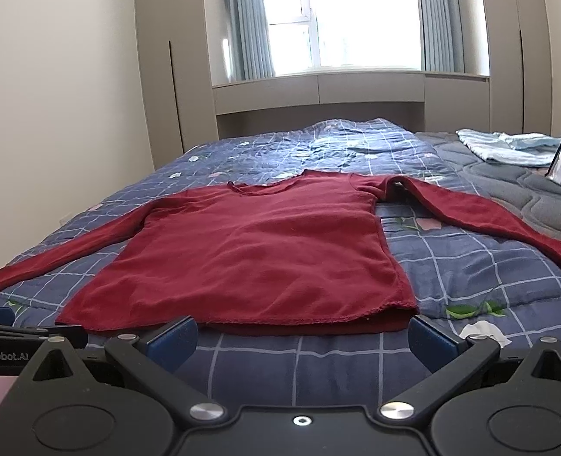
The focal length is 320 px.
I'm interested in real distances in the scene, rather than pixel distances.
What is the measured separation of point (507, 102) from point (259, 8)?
1.91m

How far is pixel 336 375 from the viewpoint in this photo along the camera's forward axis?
22.4cm

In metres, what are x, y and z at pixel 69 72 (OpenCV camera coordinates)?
(-1.164, -0.847, 1.351)

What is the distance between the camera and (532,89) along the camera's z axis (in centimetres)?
153.6

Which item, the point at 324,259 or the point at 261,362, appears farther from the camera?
the point at 324,259

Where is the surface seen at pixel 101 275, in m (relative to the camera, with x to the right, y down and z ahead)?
(-0.247, 0.063, 0.395)

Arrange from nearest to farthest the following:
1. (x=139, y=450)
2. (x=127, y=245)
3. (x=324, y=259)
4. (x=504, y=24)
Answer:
(x=139, y=450) → (x=324, y=259) → (x=127, y=245) → (x=504, y=24)

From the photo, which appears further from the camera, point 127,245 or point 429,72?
point 429,72

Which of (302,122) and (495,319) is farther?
(302,122)

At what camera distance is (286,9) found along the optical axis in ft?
7.39

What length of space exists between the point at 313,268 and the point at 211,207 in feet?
1.07

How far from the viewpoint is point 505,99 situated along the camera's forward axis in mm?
1631

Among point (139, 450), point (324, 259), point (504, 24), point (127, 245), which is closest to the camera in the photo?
point (139, 450)

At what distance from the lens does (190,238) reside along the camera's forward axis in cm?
48.9

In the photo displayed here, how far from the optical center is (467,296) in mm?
267

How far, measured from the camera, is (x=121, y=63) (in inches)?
70.41

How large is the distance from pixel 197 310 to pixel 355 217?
24.2cm

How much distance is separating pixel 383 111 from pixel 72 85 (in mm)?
1905

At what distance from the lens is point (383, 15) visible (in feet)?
6.77

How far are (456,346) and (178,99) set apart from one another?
2.30 meters

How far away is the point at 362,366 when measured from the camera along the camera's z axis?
0.22 m

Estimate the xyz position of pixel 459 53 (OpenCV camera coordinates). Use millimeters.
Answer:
(1331, -1350, 1942)

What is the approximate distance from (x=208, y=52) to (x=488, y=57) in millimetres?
1830
